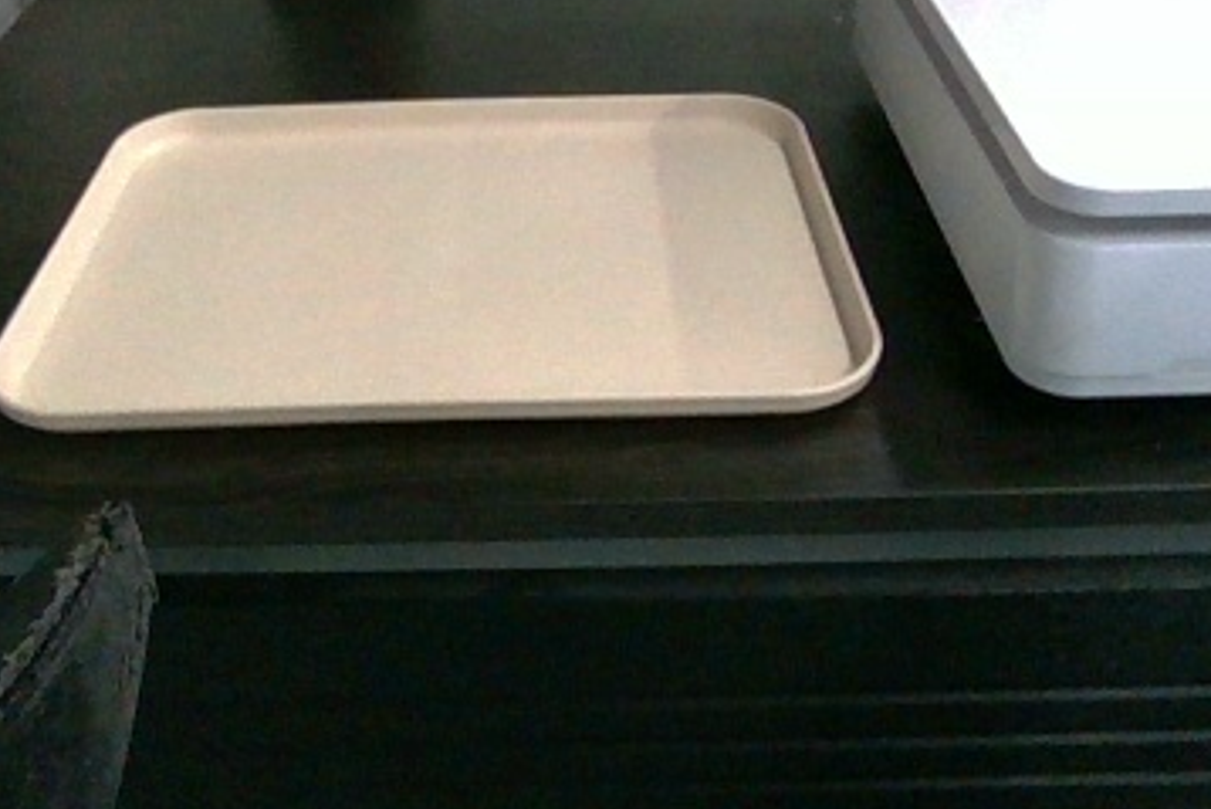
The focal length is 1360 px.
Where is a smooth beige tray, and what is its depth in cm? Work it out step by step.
Location: (441, 258)
Opposite edges: (39, 270), (847, 250)
Apparent span = √((847 − 39)² + (270 − 250)²) = 808 px
True span ≈ 30.1 cm
Distance from the camera = focal length × true span / apparent span = 1360 × 30.1 / 808 = 50.7 cm
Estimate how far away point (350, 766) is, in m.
0.457
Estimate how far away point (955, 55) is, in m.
0.481
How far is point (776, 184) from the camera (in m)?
0.565
